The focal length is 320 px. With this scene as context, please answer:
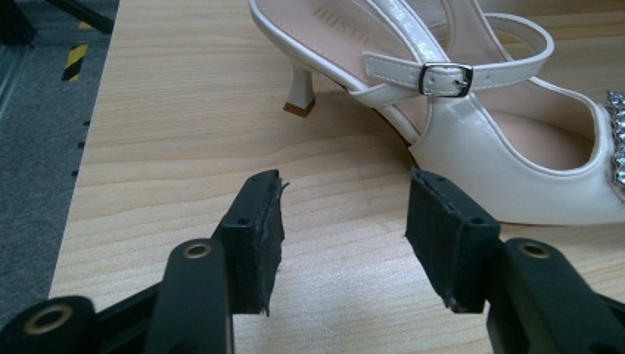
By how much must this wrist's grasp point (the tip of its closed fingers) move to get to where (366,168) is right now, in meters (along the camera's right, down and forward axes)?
(0.020, -0.012, 0.065)

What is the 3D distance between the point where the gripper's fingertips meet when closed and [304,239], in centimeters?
4.9

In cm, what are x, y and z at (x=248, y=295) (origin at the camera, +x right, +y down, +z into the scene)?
(-1.5, 2.8, 7.4)

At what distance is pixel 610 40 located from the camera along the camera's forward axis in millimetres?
266

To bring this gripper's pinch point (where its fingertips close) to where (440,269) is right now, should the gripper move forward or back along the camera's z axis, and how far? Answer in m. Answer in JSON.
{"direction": "back", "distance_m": 0.031}

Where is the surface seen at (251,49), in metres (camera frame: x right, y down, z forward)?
(-0.044, -0.092, 0.229)

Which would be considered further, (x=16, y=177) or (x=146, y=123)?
(x=16, y=177)

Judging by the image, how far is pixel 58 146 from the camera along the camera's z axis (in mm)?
913

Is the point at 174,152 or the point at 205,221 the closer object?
the point at 205,221

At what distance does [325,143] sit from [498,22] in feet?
0.347

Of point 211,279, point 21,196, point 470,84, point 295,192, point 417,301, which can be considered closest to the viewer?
point 211,279

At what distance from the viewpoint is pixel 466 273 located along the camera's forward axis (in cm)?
7.5

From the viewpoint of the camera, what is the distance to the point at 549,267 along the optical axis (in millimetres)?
62

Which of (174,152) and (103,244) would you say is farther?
(174,152)

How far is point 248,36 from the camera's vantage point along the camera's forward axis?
0.777ft

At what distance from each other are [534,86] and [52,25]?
63.07 inches

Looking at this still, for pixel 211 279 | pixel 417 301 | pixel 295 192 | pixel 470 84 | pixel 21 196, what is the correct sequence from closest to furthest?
pixel 211 279, pixel 470 84, pixel 417 301, pixel 295 192, pixel 21 196

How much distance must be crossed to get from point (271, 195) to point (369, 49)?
0.093m

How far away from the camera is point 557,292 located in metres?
0.056

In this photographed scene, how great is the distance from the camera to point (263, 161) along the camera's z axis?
177 mm

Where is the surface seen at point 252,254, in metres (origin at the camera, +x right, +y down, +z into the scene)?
(-0.013, 0.017, 0.071)

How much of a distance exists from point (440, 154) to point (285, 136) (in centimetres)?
8.7

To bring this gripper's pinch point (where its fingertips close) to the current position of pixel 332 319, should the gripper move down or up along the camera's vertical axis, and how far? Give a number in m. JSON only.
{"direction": "down", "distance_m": 0.053}

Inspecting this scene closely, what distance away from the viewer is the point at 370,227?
0.524 ft

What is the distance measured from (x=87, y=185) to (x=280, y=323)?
0.121 metres

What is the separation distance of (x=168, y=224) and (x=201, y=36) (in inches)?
5.89

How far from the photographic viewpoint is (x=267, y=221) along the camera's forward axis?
0.081 metres
